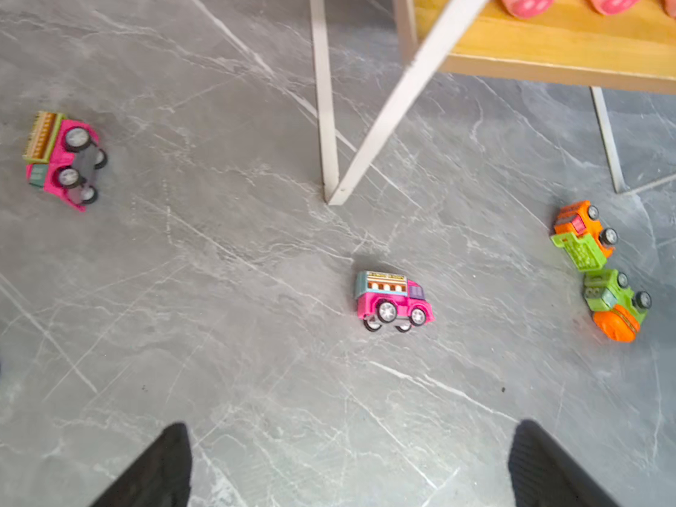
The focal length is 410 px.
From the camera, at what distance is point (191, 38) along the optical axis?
0.291 meters

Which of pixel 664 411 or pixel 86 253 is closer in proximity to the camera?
pixel 86 253

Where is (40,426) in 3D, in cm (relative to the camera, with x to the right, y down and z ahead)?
(-15.9, 8.5, 23.5)

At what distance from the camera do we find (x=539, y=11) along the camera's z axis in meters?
0.153

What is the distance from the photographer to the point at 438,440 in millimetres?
287

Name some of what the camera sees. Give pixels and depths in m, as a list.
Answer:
- upright pink car [394, 301]: 0.268 m
- green mixer [614, 306]: 0.315 m
- overturned pink car [66, 159]: 0.233 m
- orange truck [582, 234]: 0.320 m

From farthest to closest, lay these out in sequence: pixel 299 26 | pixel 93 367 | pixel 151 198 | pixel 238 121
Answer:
pixel 299 26 > pixel 238 121 > pixel 151 198 > pixel 93 367

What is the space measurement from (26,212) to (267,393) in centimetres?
17.6

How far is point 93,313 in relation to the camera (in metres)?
0.249

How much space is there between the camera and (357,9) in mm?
333

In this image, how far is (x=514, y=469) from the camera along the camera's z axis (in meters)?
0.098

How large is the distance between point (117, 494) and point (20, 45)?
0.987 feet

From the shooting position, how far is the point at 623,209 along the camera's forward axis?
368 millimetres

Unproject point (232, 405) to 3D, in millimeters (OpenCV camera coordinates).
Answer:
(-63, 85, 259)

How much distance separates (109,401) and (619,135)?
472 mm

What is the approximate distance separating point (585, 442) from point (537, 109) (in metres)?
0.265

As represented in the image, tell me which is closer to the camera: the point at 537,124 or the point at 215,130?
the point at 215,130

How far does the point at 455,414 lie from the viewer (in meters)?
0.293
